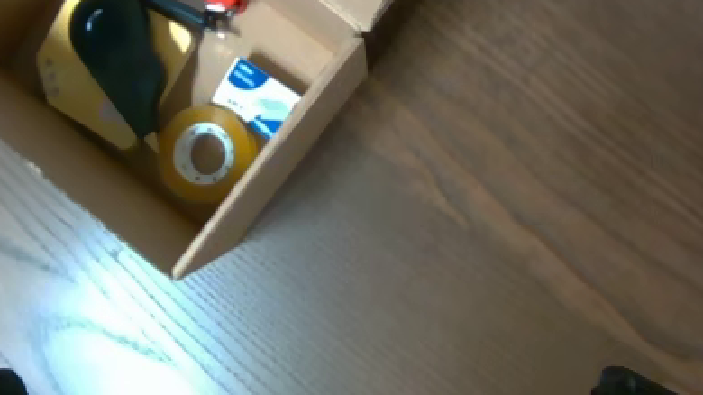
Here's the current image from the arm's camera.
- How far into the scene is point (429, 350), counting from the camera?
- approx. 34.8 cm
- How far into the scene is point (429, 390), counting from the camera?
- approx. 34.9 cm
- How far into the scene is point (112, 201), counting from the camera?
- approx. 28.3 cm
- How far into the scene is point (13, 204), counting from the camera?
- approx. 35.7 cm
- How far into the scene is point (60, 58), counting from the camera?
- approx. 33.4 cm
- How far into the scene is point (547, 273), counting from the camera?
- approx. 34.2 cm
